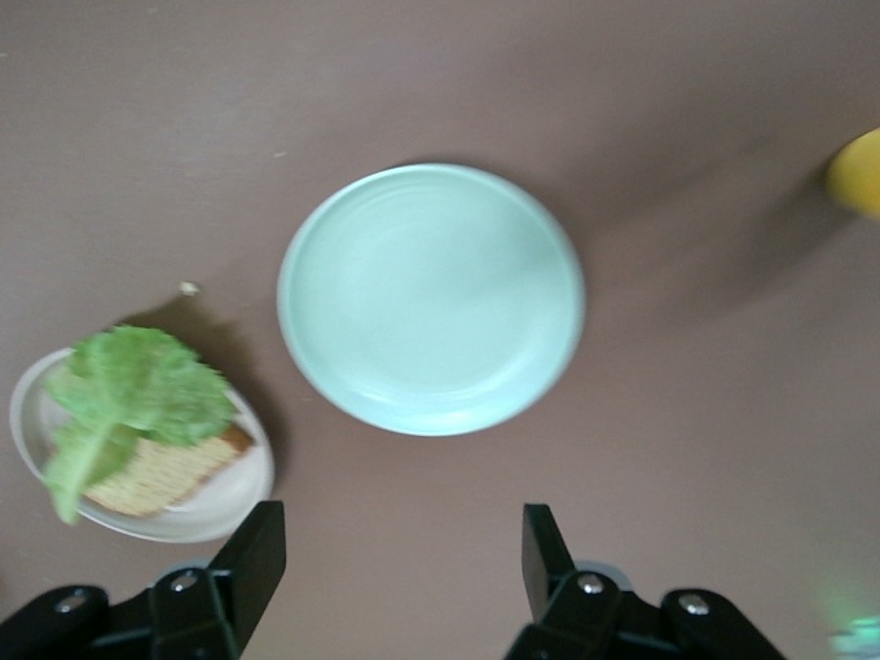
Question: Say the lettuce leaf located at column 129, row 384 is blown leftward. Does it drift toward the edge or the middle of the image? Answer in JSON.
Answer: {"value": "the edge"}

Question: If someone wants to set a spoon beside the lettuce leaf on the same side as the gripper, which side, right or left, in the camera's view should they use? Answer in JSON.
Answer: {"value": "right"}

